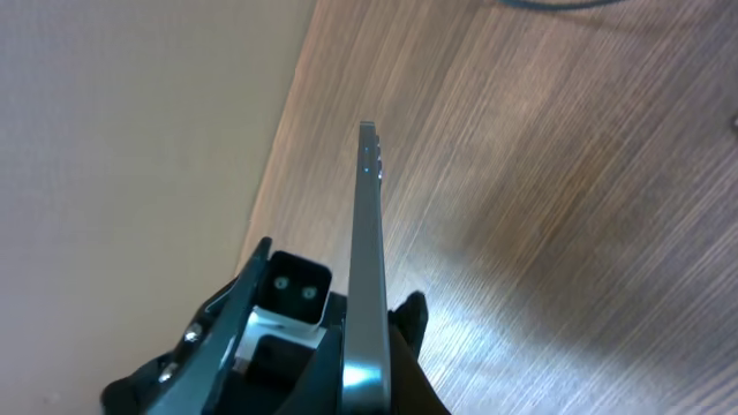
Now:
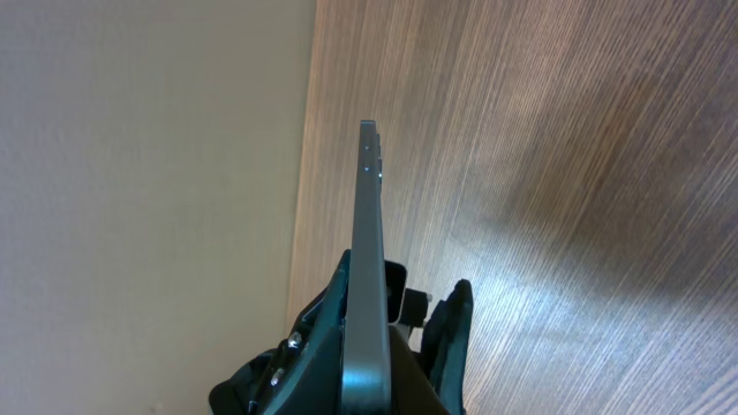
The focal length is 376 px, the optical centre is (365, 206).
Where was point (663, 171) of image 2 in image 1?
[614, 229]
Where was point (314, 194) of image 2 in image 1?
[275, 195]
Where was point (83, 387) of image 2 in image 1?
out of view
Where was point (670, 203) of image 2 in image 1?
[615, 261]
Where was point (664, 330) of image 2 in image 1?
[592, 382]
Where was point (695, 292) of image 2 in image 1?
[625, 349]
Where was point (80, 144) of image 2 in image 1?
[28, 91]
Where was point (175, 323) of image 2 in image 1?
[97, 305]
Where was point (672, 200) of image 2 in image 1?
[618, 258]
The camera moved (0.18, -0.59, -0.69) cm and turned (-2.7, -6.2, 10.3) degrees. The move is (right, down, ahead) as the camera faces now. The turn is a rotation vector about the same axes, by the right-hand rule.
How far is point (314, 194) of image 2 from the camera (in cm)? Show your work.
Same point in image 1: (275, 195)
Lens distortion: small
With the camera's turn undone = (275, 195) rotated by (2.7, 6.2, -10.3) degrees = (315, 190)
Shift in y = 190 - 194 = -4 px, too small to triangulate
Estimated depth ≈ 58.3 cm
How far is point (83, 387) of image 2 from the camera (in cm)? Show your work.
Same point in image 1: out of view, so can't triangulate
Estimated depth ≈ 52.3 cm
